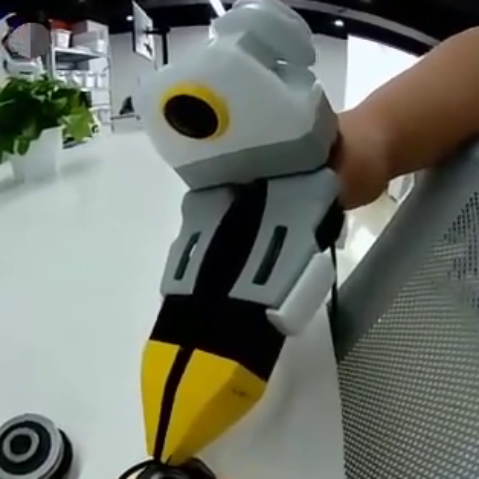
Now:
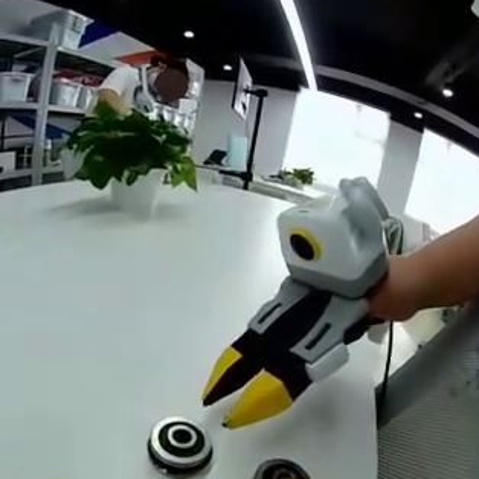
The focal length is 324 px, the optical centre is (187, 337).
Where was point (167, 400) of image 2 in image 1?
[30, 388]
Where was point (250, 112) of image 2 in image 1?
[157, 51]
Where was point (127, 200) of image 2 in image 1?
[29, 171]
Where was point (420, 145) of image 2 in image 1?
[347, 51]
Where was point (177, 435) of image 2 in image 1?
[20, 440]
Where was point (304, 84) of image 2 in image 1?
[213, 16]
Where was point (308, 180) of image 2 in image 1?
hidden
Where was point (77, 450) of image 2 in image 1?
out of view
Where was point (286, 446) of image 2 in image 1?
hidden
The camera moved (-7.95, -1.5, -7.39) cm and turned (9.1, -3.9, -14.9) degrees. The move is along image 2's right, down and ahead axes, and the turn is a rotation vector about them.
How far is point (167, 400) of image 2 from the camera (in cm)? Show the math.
In image 1: (30, 388)
Lens distortion: too large to triangulate
Depth by eye ~ 26.4 cm
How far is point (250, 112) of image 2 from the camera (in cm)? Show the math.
In image 1: (157, 51)
Lens distortion: too large to triangulate
Depth by eye ~ 446.6 cm
